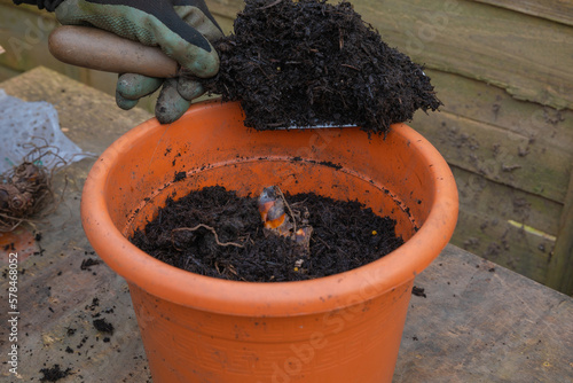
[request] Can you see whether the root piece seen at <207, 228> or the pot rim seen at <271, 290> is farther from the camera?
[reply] the root piece
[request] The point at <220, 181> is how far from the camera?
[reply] 75.5 cm
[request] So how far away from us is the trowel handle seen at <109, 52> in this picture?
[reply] 67.4 cm
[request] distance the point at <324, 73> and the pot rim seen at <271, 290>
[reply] 21.9 cm
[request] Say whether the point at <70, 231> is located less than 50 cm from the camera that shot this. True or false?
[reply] false
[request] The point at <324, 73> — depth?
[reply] 67.8 cm
